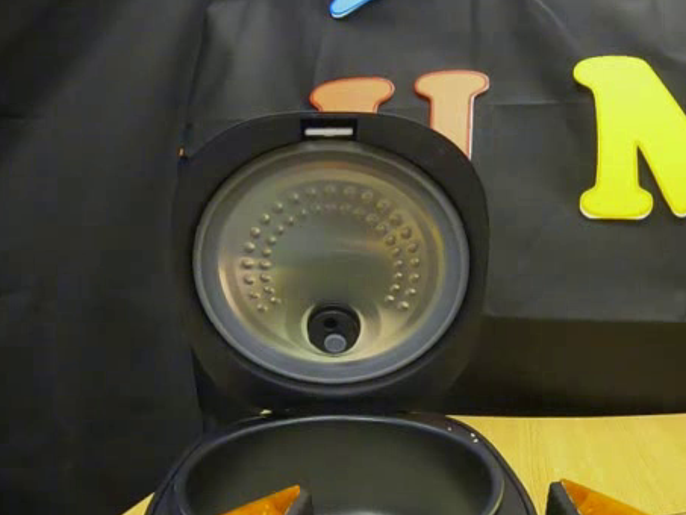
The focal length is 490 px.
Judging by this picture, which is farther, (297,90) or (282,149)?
(297,90)

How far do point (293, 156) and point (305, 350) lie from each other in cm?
15.4

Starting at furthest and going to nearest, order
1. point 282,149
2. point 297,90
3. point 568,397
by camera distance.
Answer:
1. point 297,90
2. point 568,397
3. point 282,149

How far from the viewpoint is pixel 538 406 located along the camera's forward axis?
645 mm

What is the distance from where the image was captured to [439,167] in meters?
0.279

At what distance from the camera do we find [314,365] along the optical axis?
1.120 ft

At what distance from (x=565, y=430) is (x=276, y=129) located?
58.7 cm

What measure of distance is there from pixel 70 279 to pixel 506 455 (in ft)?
2.498

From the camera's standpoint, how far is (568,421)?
61.1cm

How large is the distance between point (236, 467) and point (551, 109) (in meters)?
0.655

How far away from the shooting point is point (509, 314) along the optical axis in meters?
0.650

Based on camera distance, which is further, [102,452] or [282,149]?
[102,452]

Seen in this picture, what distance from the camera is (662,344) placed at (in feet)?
1.836

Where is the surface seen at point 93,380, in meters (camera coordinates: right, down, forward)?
(-0.467, 0.237, 0.764)

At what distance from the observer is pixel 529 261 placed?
64.4cm

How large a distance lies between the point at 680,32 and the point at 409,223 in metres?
0.627

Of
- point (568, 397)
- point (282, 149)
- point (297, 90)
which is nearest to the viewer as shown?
point (282, 149)

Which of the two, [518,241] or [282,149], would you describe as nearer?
[282,149]

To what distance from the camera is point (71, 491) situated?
2.302ft

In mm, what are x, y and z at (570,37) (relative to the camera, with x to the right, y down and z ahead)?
(330, -401, 613)

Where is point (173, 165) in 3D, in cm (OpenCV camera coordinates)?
(-33.8, -20.3, 88.7)

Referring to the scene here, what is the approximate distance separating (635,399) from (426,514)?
0.464 metres

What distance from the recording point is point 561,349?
2.038ft
